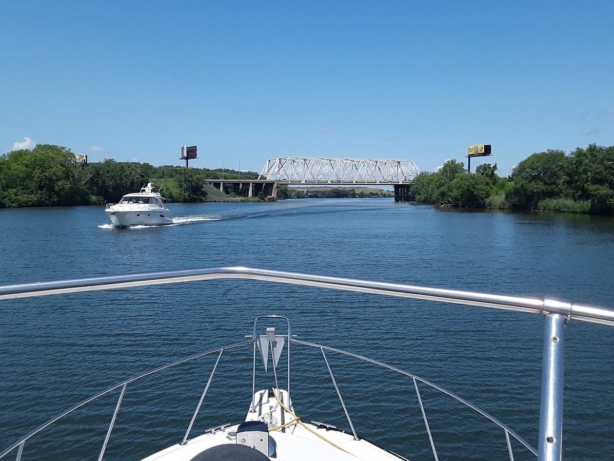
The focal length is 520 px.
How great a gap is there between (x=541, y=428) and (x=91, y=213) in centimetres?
6804

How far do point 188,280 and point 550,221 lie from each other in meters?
52.8

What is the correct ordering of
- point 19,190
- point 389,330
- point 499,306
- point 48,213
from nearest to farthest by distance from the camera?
point 499,306 < point 389,330 < point 48,213 < point 19,190

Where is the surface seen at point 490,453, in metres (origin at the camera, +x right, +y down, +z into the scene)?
(2.70, 3.29, 7.64)

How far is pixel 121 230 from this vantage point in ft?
141

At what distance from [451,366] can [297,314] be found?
4.98 meters

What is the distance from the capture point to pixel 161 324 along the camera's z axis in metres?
13.6

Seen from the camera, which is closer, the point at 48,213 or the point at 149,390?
the point at 149,390

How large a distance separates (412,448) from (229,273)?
634cm

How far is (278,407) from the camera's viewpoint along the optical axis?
3935 mm

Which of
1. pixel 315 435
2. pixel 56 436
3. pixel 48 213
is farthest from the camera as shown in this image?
pixel 48 213

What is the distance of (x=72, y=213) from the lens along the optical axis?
6446 cm

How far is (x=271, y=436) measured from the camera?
10.4 feet

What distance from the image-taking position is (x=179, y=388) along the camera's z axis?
378 inches

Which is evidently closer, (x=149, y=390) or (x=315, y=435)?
(x=315, y=435)

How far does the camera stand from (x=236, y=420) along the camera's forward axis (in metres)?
8.50

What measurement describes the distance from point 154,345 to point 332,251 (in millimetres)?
17661

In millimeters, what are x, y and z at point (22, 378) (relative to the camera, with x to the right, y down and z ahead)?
(-5467, 2852, 10096)

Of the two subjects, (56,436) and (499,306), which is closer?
(499,306)

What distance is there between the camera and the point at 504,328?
519 inches

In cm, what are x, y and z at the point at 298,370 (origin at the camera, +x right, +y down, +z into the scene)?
(-18, 282, 1050)

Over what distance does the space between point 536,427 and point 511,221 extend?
4748 centimetres

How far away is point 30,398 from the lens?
30.4 ft
